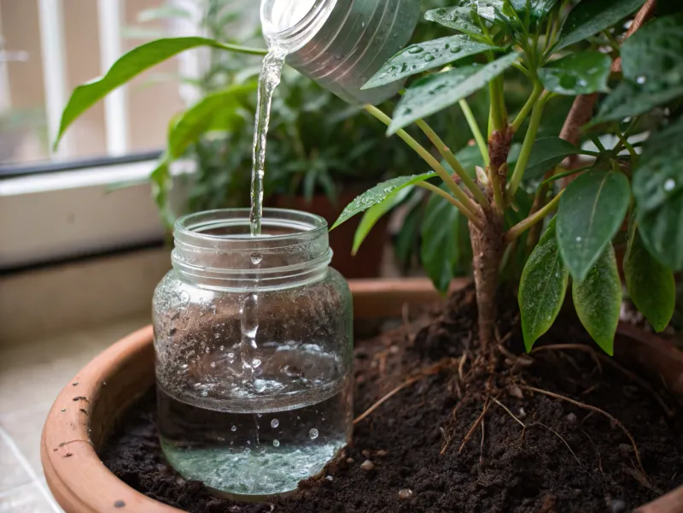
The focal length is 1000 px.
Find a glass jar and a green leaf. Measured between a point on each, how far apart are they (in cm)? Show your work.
Glass jar: pixel (253, 352), depth ≈ 45.2 cm
Green leaf: pixel (133, 70), depth ≈ 46.0 cm
Gap across the image ≈ 14.0 cm
Depth gap = 46.0 - 45.2 = 0.8 cm
Straight-line distance = sqrt(gap across the image^2 + depth gap^2) = sqrt(14.0^2 + 0.8^2) = 14.0 cm
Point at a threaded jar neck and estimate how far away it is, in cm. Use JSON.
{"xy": [248, 253], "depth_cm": 42.6}
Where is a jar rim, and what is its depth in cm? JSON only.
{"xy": [243, 221], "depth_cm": 49.6}
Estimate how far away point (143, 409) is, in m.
0.49
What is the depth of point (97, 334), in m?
0.68
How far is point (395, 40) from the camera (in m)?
0.43
